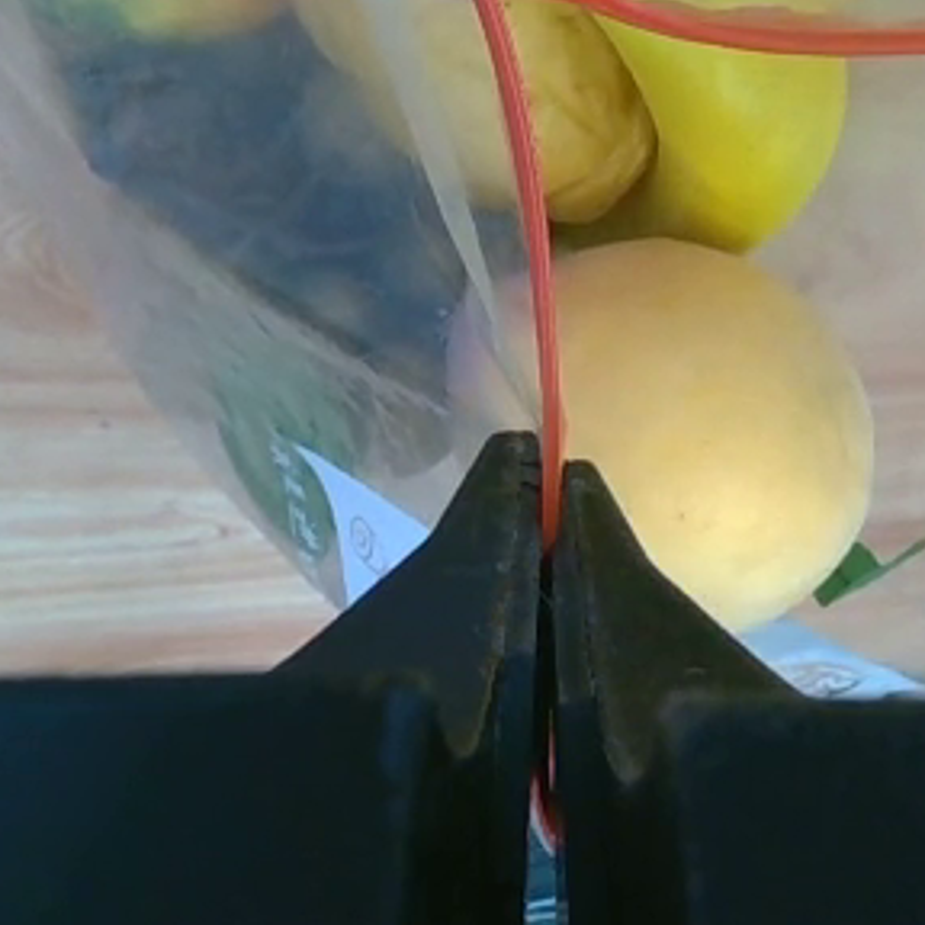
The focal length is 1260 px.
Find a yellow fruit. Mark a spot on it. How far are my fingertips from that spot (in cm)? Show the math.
Where the fingertips would meet: pixel (543, 479), depth ≈ 14.9 cm
Yellow fruit: pixel (717, 409), depth ≈ 21.6 cm
Forward = object depth - fingertip depth = 21.6 - 14.9 = 6.7 cm
Right of the fingertips ≈ 3.0 cm
Down from the fingertips ≈ -0.4 cm
Total distance = sqrt(forward^2 + right^2 + down^2) = sqrt(6.7^2 + 3.0^2 + (-0.4)^2) = 7.4 cm
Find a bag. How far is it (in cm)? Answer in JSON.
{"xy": [884, 281], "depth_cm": 42.8}
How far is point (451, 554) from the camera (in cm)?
10.8
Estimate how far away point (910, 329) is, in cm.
43.8
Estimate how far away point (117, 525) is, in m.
0.36
